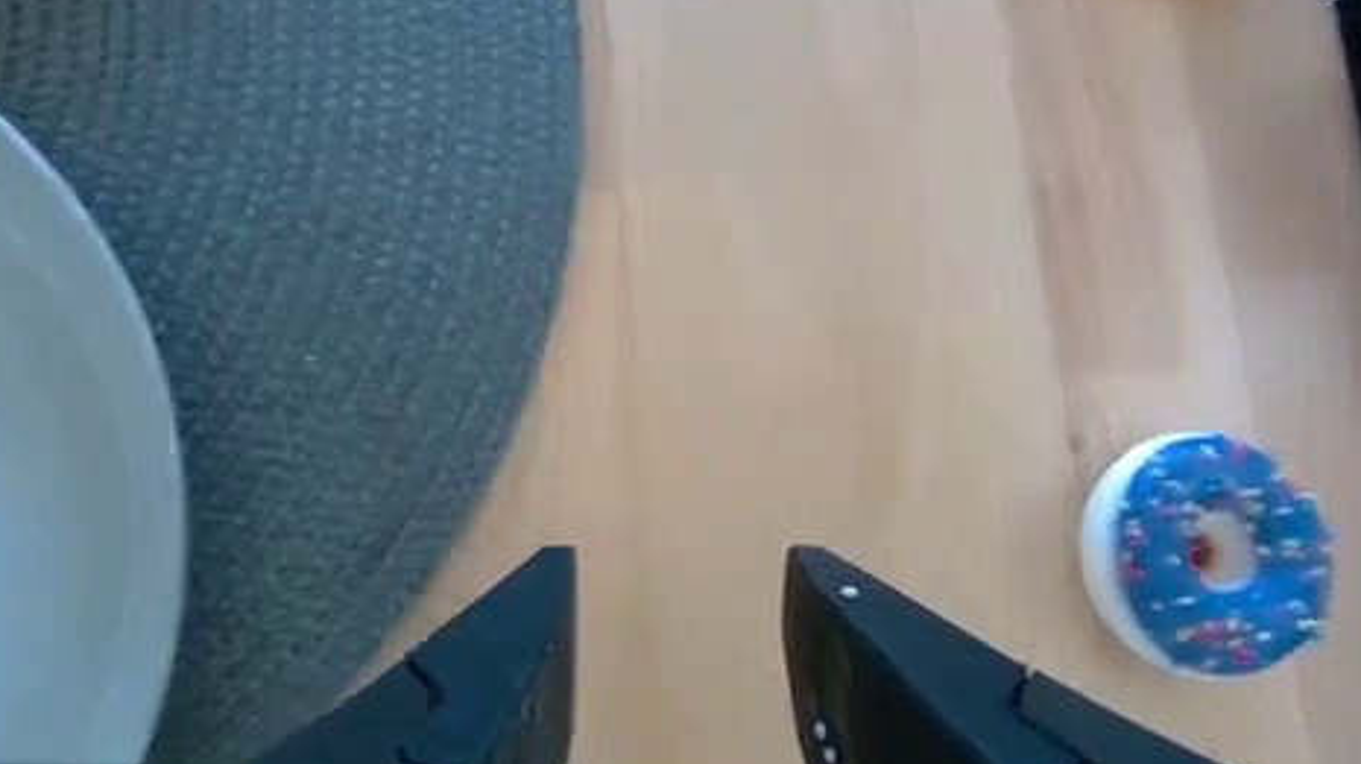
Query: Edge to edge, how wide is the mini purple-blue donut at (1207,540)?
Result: Looks like 4.9 centimeters.
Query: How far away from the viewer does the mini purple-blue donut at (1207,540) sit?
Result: The mini purple-blue donut at (1207,540) sits about 19.1 centimeters away.
